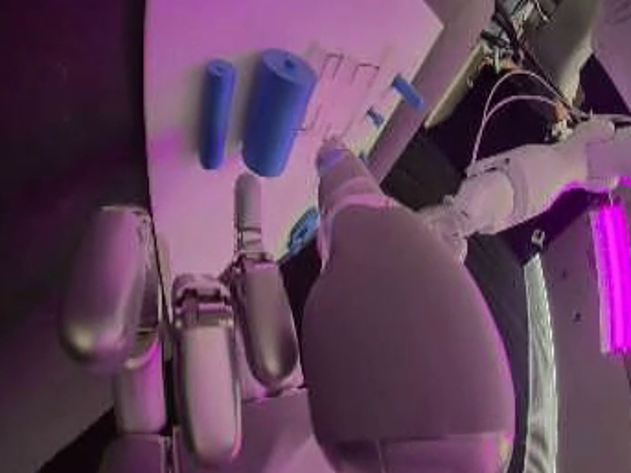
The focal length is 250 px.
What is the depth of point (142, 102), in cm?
9.5
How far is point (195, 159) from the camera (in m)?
0.141
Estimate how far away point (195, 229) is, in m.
0.187
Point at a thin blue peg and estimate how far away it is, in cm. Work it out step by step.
Position in the image: (217, 113)
Edge pixels: (210, 168), (221, 59)
Apparent size = √((221 - 210)² + (168 - 59)²) = 110 px
Real size ≈ 4.9 cm
Depth = focal length · real size / apparent size = 250 · 4.9 / 110 = 11.1 cm
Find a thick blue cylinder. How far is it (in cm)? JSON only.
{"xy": [276, 109], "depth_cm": 12.4}
